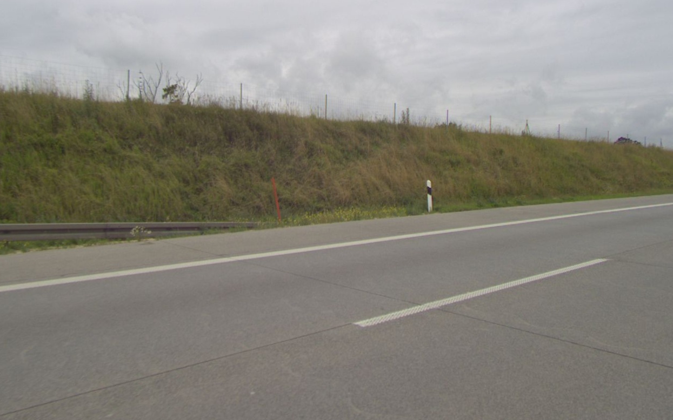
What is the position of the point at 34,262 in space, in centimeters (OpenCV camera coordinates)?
(-474, 81, 812)

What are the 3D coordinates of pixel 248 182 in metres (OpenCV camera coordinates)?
(-3.03, -0.92, 18.20)

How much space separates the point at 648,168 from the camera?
47.1 metres

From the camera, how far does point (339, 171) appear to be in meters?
21.5

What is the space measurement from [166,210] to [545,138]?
32077 millimetres

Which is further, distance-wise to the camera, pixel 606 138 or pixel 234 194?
pixel 606 138

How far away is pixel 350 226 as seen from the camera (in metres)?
13.5

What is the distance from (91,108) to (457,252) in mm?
12897

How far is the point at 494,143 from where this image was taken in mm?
34137

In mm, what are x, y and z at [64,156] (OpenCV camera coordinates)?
(-7940, -1468, 14891)

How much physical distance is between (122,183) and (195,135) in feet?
15.0

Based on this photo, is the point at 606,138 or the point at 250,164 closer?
the point at 250,164

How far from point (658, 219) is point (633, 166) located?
32437mm

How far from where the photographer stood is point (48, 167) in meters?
14.0

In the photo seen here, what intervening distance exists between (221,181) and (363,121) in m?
11.5

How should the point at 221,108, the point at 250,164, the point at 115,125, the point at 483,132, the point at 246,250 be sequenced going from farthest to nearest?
the point at 483,132 → the point at 221,108 → the point at 250,164 → the point at 115,125 → the point at 246,250

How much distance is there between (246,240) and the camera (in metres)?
10.7

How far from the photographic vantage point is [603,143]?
1856 inches

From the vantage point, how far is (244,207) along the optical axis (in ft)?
56.3

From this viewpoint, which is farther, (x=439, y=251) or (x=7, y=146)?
(x=7, y=146)

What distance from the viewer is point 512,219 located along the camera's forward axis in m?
15.5

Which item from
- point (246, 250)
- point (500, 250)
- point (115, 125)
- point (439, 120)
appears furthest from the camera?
point (439, 120)

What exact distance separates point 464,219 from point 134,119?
11.2 metres
